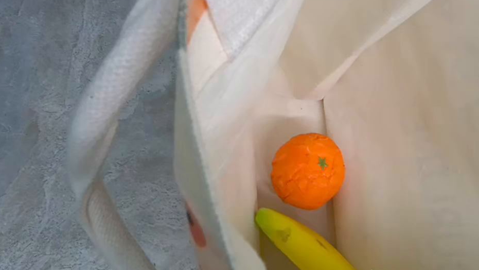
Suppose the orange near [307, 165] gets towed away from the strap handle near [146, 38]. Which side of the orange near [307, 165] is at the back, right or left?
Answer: Left.
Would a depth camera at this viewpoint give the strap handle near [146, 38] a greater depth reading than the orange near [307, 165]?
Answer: No.
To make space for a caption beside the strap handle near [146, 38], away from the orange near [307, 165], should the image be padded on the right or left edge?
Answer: Left.
